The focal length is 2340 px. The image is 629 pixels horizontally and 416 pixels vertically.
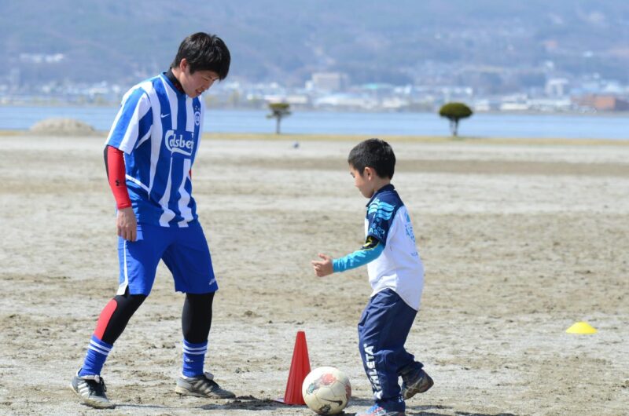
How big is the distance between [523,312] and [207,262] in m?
7.12

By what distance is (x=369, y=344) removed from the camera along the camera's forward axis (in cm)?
1178

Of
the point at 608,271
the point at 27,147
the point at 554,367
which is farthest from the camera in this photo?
the point at 27,147

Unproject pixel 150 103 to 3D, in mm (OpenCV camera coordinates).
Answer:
(-875, -560, 12492)

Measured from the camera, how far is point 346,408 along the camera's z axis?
12.7 meters

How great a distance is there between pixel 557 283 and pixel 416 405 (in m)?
10.4

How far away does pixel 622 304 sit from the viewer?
67.9 feet

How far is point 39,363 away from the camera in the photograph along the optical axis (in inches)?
578

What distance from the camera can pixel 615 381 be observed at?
14.4m

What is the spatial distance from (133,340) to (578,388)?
387 cm

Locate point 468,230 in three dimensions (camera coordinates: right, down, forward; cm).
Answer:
(207, 30, 3141)

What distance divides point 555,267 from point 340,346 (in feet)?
29.8

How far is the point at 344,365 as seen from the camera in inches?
599

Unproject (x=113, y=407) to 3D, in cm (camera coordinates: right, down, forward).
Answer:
(-106, 106, 1237)

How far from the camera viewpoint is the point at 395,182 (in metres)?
47.7

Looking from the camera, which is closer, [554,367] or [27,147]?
[554,367]

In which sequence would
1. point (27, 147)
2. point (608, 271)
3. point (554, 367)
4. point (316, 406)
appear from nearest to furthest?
point (316, 406) < point (554, 367) < point (608, 271) < point (27, 147)

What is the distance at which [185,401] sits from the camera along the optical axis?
13.0 meters

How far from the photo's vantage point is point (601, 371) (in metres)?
15.0

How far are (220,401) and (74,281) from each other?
30.0ft

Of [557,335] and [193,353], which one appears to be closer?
[193,353]

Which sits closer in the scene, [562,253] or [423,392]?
[423,392]

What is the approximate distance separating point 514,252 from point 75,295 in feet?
27.4
